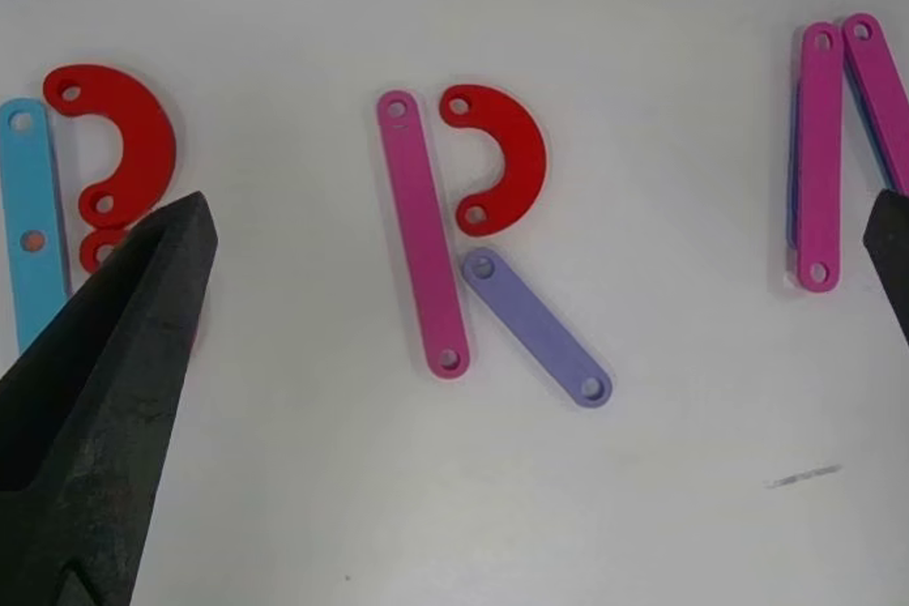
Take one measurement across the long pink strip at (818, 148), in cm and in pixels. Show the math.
Physical size ≈ 13.1 cm
Endpoints: (817, 291), (819, 24)
Size in the image = √((819 - 817)² + (291 - 24)²) = 267 px
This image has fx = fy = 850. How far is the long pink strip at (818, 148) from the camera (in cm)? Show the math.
Distance = focal length · physical size / size in the image = 850 · 13.1 / 267 = 41.7 cm
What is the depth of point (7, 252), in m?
0.34
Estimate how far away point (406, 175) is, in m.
0.37
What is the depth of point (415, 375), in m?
0.36
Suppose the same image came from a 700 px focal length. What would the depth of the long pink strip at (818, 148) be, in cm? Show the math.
Distance = focal length · physical size / size in the image = 700 · 13.1 / 267 = 34.3 cm
